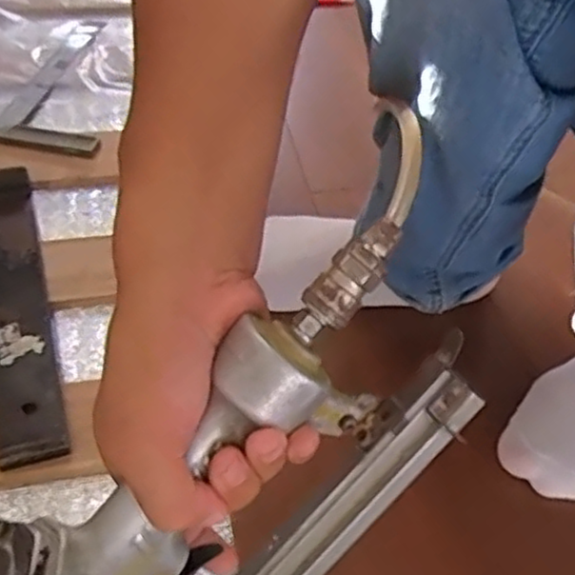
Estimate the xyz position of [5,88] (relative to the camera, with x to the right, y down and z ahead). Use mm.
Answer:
(-308, -214, 800)

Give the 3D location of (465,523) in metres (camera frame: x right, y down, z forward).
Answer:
(0.133, 0.176, 0.508)

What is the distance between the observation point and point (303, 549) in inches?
14.24

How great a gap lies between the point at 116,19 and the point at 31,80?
0.168 meters

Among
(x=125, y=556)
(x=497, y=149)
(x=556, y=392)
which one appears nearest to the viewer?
(x=125, y=556)

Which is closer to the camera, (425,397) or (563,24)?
(563,24)

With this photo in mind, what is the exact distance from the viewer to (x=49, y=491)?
479 mm

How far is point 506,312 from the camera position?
610 millimetres

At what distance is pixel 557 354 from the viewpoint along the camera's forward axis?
0.598m

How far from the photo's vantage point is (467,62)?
0.292 meters

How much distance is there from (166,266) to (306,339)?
66 mm

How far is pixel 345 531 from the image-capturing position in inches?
14.14

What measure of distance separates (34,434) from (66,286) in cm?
16.0

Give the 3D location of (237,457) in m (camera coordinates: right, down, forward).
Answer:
(-0.021, 0.073, 0.292)

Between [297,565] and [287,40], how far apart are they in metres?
0.260

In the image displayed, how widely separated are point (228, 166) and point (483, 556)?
1.157 feet

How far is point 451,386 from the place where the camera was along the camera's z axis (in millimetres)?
349

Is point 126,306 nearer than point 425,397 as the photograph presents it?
Yes

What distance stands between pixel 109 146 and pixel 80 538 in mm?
501

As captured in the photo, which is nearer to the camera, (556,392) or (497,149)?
(497,149)

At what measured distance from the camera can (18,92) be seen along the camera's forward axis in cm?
80.1

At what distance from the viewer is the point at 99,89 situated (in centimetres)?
82.4

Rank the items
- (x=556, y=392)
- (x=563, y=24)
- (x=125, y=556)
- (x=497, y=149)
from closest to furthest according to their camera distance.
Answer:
(x=563, y=24) < (x=125, y=556) < (x=497, y=149) < (x=556, y=392)
